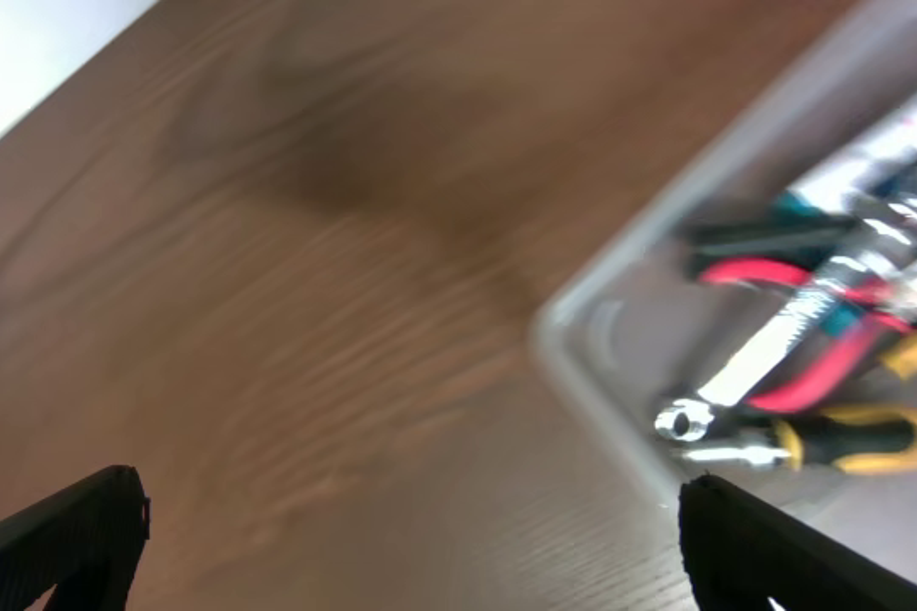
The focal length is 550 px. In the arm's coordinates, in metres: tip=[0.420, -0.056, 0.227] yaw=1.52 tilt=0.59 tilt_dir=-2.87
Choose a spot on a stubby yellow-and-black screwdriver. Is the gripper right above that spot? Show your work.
Stubby yellow-and-black screwdriver: pixel (870, 440)
Spot straight below the gripper: (493, 403)
Offset right in the image ≈ 0.178 m
Offset up in the image ≈ -0.010 m
Image right, in the arm's axes = (cos(yaw), sin(yaw)) = (cos(1.52), sin(1.52)) = (0.051, 0.999)
Image up, in the arm's axes = (-sin(yaw), cos(yaw)) = (-0.999, 0.051)
Move = offset right × image right + offset up × image up = 0.178 × (0.051, 0.999) + (-0.010) × (-0.999, 0.051) = (0.019, 0.177) m
Target = tip + move = (0.420, -0.056) + (0.019, 0.177) = (0.439, 0.121) m
Distance to move = √(0.019² + 0.177²) = 0.178 m
Lined up (within 0.02 m)? 0.178 ≥ 0.02, so no
